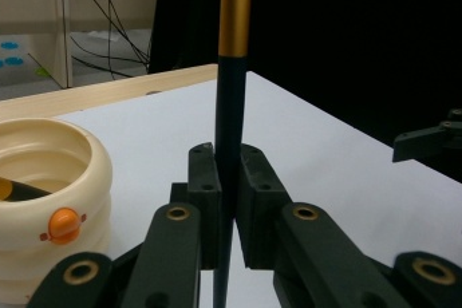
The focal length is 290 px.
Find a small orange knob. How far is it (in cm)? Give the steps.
Location: (64, 224)
Edge pixels: (48, 226), (79, 226)
Size in pixels = 79 − 48 = 31 px
True size ≈ 1.6 cm
Distance = focal length × true size / size in pixels = 290 × 1.6 / 31 = 15.0 cm
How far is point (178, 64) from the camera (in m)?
1.571
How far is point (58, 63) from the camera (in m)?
1.693
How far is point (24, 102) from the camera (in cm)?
42.8
